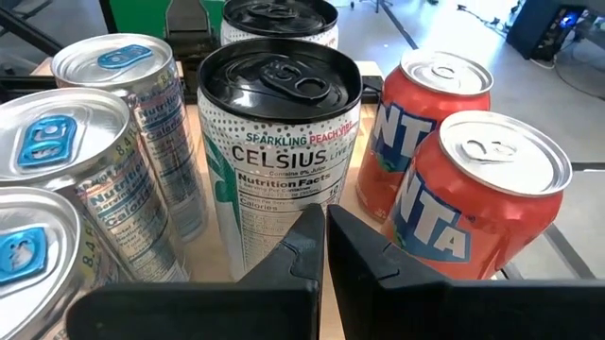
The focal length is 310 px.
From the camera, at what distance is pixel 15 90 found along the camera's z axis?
56.3 centimetres

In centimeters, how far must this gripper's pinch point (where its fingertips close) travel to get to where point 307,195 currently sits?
1.2

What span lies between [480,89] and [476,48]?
3054 mm

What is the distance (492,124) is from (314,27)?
0.096 metres

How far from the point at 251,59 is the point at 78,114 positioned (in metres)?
0.070

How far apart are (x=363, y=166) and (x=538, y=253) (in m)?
1.468

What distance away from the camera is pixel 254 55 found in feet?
0.366

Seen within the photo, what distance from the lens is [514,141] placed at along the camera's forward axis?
0.138 meters

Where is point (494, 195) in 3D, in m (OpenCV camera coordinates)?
(0.079, 0.011, 0.122)

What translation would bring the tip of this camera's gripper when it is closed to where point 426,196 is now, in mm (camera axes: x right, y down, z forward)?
(48, -5, 31)

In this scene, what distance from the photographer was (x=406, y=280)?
58 mm

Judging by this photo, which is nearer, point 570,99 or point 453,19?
point 570,99

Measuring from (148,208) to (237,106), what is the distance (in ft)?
0.232

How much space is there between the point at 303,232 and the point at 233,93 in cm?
4.8

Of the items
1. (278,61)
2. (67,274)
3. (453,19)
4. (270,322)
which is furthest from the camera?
(453,19)

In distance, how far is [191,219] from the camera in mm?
210

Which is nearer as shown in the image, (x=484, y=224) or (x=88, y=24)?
(x=484, y=224)

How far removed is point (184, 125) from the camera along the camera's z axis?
171mm

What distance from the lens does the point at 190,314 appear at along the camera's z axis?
0.034 metres

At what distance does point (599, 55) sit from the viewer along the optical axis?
2669 millimetres

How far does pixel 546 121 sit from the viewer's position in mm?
1932

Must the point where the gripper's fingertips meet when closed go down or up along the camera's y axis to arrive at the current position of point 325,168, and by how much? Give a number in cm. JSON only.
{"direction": "up", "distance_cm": 1.8}

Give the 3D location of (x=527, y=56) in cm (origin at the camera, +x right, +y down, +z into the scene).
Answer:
(193.0, -94.7, 256.8)

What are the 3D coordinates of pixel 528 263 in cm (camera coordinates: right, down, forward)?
(95.1, 39.8, 125.6)

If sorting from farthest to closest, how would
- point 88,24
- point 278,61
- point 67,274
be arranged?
point 88,24 > point 278,61 > point 67,274

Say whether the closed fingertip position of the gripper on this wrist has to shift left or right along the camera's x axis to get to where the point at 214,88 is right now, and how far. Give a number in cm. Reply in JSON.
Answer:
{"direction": "left", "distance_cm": 3.8}

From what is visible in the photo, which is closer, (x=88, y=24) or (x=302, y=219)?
(x=302, y=219)
